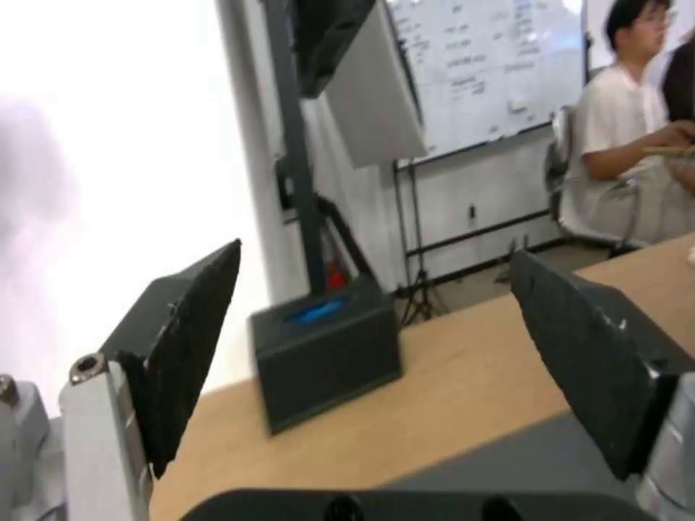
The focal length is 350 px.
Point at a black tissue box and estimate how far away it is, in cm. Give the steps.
Position in the image: (326, 348)
Endpoints: (258, 375), (397, 327)
Apparent size = sqrt((397 - 258)^2 + (375 - 327)^2) = 147 px
Real size ≈ 19.0 cm
Depth = focal length * real size / apparent size = 350 * 19.0 / 147 = 45.2 cm
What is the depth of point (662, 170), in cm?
147.1
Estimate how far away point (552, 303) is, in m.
0.103
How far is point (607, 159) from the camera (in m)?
1.626
